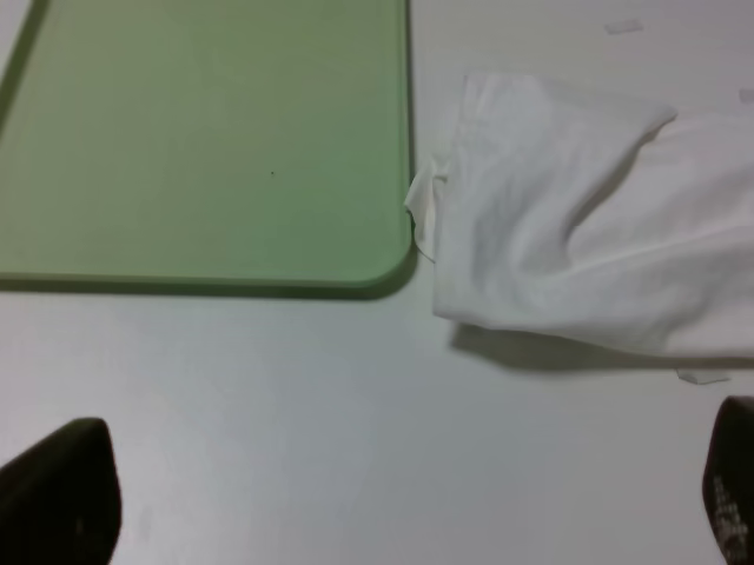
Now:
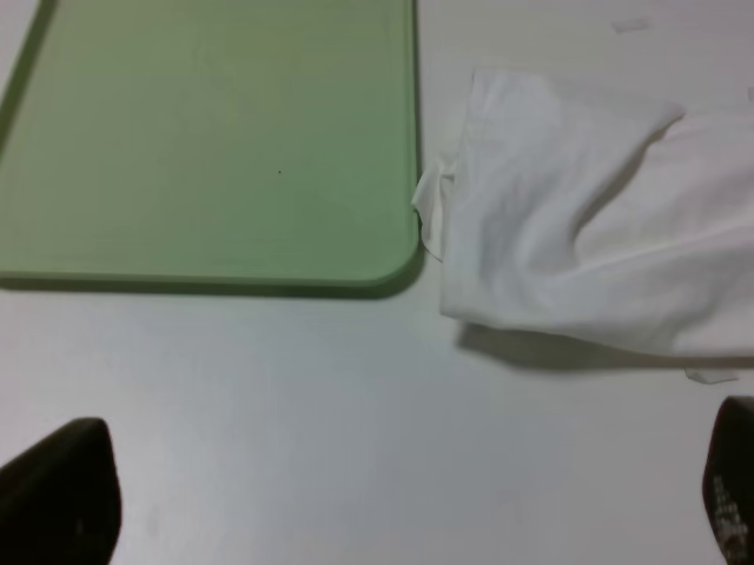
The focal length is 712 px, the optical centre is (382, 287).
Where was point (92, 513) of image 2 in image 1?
on the gripper
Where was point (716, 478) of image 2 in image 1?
on the gripper
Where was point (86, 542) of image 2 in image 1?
on the gripper
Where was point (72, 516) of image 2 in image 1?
on the gripper
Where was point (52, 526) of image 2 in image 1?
on the gripper
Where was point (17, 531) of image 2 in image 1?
on the gripper
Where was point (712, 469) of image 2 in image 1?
on the gripper
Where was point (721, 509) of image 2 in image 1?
on the gripper
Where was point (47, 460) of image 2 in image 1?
on the gripper
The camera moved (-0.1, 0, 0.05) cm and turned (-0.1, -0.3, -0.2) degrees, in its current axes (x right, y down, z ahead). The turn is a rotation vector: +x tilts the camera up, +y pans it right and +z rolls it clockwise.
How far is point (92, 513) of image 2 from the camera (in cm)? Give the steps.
In image 1: it moves with the camera, so can't triangulate
Depth by eye: about 11.4 cm
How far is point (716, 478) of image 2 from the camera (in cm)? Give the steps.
In image 1: it moves with the camera, so can't triangulate
Depth by eye: about 11.8 cm
